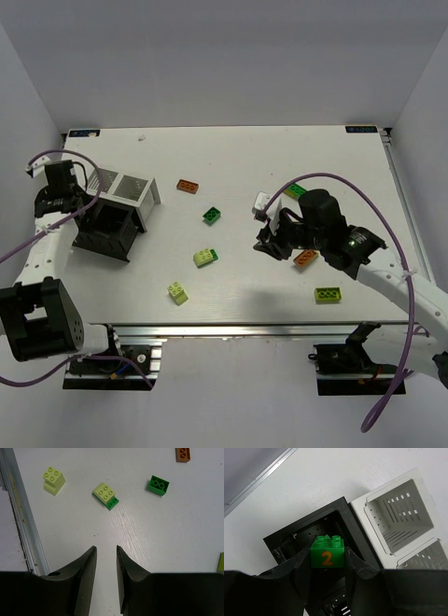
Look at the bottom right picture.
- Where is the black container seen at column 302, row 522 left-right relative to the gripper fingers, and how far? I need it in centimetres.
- 3.0 cm to the left.
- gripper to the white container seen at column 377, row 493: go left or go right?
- Should be right.
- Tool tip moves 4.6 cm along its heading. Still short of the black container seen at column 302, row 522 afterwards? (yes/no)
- no
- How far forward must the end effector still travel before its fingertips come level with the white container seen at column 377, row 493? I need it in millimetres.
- Something like 67 mm.
